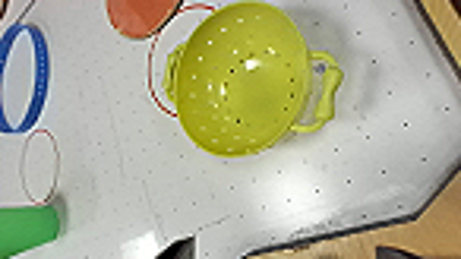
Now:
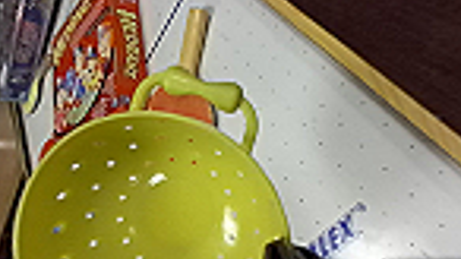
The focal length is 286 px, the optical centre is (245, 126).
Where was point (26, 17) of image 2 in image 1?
out of view
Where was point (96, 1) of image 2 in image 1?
out of view
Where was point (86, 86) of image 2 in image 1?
out of view
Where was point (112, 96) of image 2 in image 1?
out of view
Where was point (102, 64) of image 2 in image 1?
out of view
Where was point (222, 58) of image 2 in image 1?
out of view
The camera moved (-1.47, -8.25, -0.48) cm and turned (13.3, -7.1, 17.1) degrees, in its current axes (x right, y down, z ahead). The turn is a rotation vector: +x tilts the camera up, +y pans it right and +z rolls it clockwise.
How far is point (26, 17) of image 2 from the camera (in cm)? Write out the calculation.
In image 1: out of view, so can't triangulate
Estimated depth ≈ 70.8 cm
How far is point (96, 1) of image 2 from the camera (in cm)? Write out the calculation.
In image 1: out of view, so can't triangulate
Estimated depth ≈ 49.5 cm
